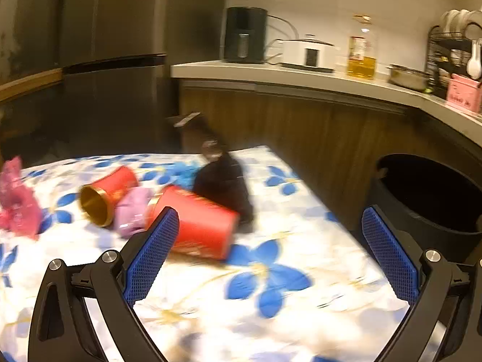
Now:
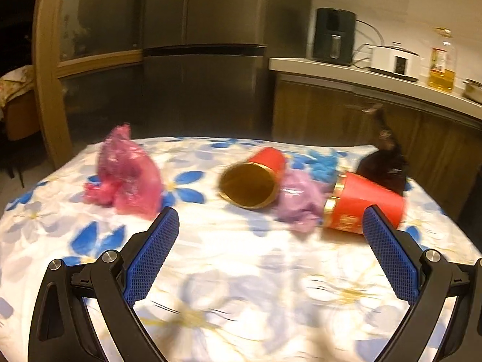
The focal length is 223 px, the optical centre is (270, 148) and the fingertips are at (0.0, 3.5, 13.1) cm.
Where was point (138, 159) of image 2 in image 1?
[17, 189]
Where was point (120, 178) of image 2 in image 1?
[10, 206]
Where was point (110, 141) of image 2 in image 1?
[2, 174]
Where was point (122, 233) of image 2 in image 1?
[16, 252]
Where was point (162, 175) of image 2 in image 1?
[49, 199]
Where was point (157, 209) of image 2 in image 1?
[36, 231]
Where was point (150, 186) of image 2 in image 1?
[29, 211]
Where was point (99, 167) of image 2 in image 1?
out of view
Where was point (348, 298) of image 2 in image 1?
[167, 319]
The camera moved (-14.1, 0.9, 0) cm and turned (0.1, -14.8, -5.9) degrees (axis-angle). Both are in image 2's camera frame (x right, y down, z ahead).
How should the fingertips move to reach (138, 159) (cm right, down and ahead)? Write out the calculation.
Match in image 1: (17, 189)
Lens distortion: too large to triangulate
Estimated depth ≈ 22.5 cm
Right of the camera ≈ -15.1 cm
Down from the camera ≈ 1.3 cm
From the fingertips = (right, down, depth) − fingertips = (-15.1, 1.3, 22.5) − (0.0, 3.5, 13.1) = (-15.1, -2.2, 9.4) cm
Between the fingers? no
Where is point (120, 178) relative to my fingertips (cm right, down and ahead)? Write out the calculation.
Match in image 1: (10, 206)
Lens distortion: too large to triangulate
Estimated depth ≈ 21.8 cm
Right of the camera ≈ -17.6 cm
Down from the camera ≈ 3.6 cm
From the fingertips = (right, down, depth) − fingertips = (-17.6, 3.6, 21.8) − (0.0, 3.5, 13.1) = (-17.6, 0.1, 8.7) cm
Between the fingers? no
